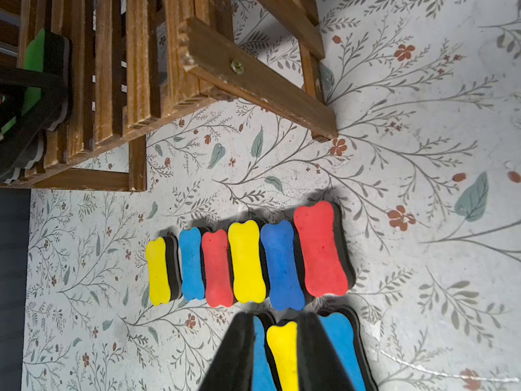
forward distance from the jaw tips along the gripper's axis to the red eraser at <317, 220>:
13.7 cm.
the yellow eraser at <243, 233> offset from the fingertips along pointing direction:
16.4 cm.
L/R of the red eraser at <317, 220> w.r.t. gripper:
Right.
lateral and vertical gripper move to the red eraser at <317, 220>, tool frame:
Right: 3.3 cm, down: 6.2 cm.
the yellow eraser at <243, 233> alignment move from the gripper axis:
Left: 3.5 cm, down: 9.8 cm.
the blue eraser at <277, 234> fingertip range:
16.8 cm.
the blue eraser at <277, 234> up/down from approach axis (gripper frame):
Down: 8.4 cm.
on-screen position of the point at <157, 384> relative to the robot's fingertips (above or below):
Below.
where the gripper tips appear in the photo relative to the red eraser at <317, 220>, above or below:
Below.
